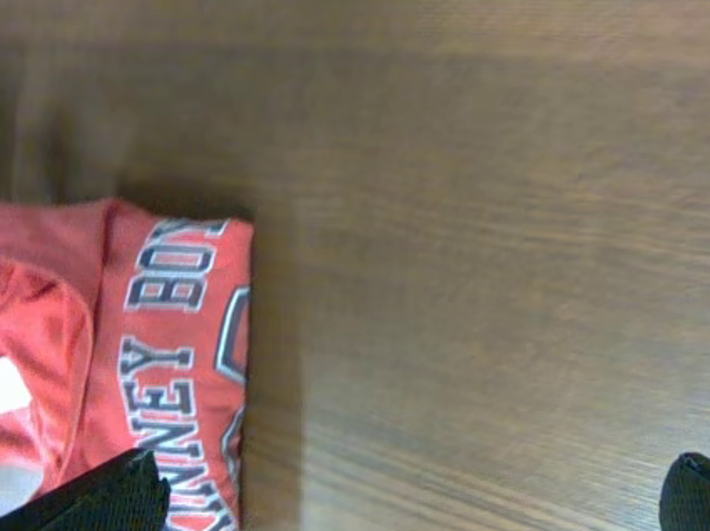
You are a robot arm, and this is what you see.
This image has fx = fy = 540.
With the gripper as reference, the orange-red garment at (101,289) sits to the left.
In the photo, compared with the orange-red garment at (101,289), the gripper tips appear lower.
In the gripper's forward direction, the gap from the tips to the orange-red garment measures 0.227 m.
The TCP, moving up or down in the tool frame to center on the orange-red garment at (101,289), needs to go 0.072 m down.
